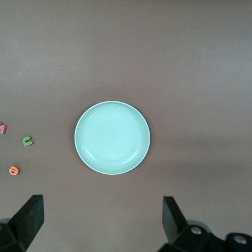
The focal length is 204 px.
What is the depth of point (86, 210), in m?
0.599
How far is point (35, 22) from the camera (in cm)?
51.1
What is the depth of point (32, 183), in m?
0.585
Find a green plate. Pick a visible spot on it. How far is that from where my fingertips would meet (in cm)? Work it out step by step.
Where the fingertips would meet: at (104, 200), depth ≈ 16.4 cm
Green plate: at (112, 138), depth ≈ 55.6 cm
Ahead = object depth − fingertip depth = 55.6 − 16.4 = 39.2 cm
Right of the fingertips ≈ -0.5 cm
Down from the fingertips ≈ -2.8 cm
Distance = √(ahead² + right² + down²) = √(39.2² + (-0.5)² + (-2.8)²) = 39.3 cm
